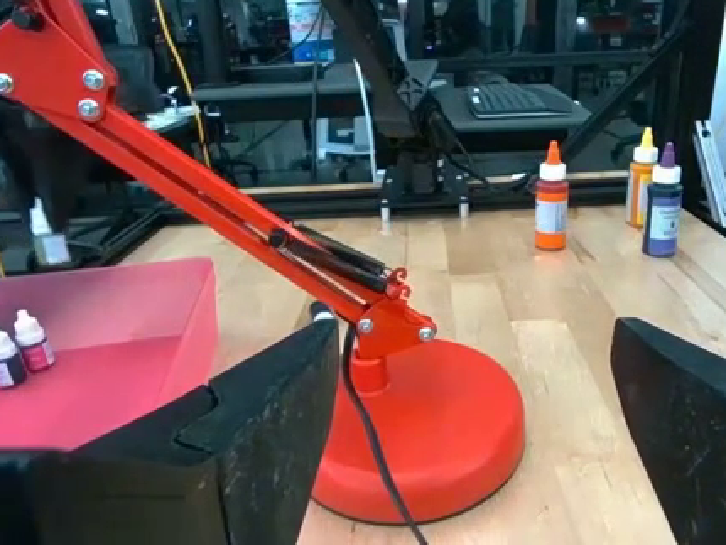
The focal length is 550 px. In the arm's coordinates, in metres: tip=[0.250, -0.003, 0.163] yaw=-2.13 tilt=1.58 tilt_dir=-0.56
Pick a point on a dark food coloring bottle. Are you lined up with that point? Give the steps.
Dark food coloring bottle: at (0, 351)
Where the gripper would land, going straight down: below the image
Offset right in the image ~ -0.332 m
Offset up in the image ~ 0.253 m
Image right, in the arm's axes = (cos(yaw), sin(yaw)) = (cos(-2.13), sin(-2.13)) = (-0.531, -0.848)
Image up, in the arm's axes = (-sin(yaw), cos(yaw)) = (0.848, -0.531)
Move = offset right * image right + offset up * image up = -0.332 * (-0.531, -0.848) + 0.253 * (0.848, -0.531) = (0.391, 0.147) m
Target = tip + move = (0.250, -0.003) + (0.391, 0.147) = (0.641, 0.144) m
Distance to move = sqrt(0.391**2 + 0.147**2) = 0.418 m
Lined up (within 0.02 m)? 0.418 >= 0.02, so no
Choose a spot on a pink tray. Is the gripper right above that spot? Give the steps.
Pink tray: at (129, 316)
Where the gripper would land, going straight down: below the image
Offset right in the image ~ -0.272 m
Offset up in the image ~ 0.319 m
Image right, in the arm's axes = (cos(yaw), sin(yaw)) = (cos(-2.13), sin(-2.13)) = (-0.531, -0.848)
Image up, in the arm's axes = (-sin(yaw), cos(yaw)) = (0.848, -0.531)
Move = offset right * image right + offset up * image up = -0.272 * (-0.531, -0.848) + 0.319 * (0.848, -0.531) = (0.415, 0.061) m
Target = tip + move = (0.250, -0.003) + (0.415, 0.061) = (0.665, 0.058) m
Distance to move = sqrt(0.415**2 + 0.061**2) = 0.419 m
Lined up (within 0.02 m)? 0.419 >= 0.02, so no
